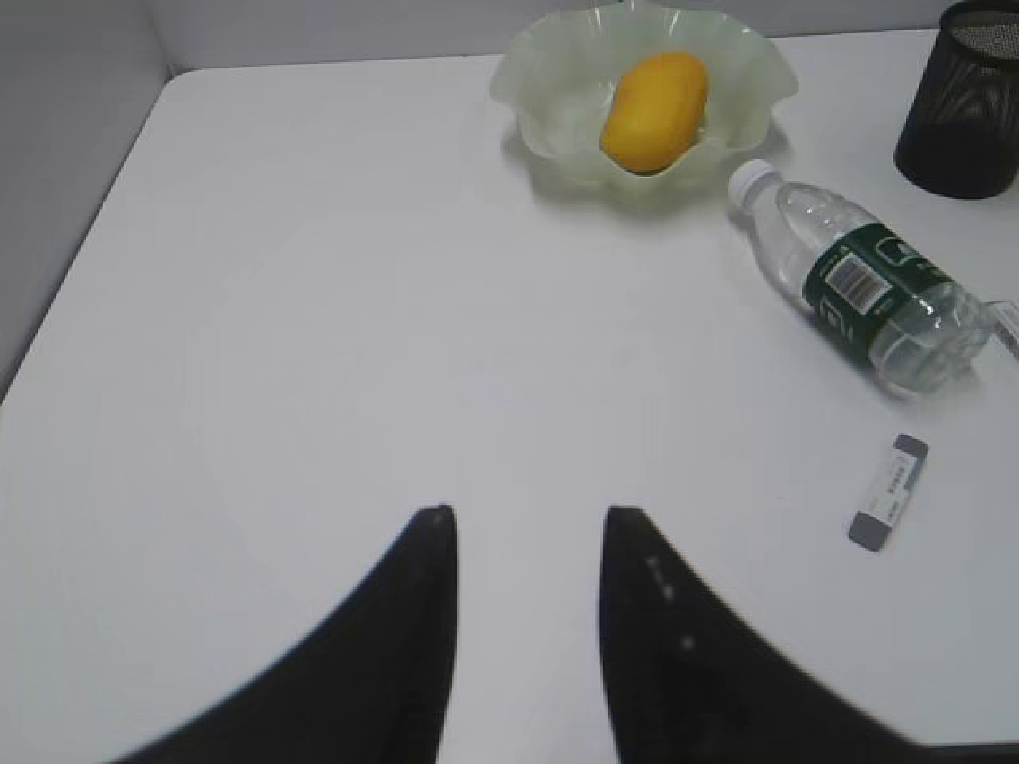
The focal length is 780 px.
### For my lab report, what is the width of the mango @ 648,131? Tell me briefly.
The mango @ 648,131 has a width of 0.061 metres.

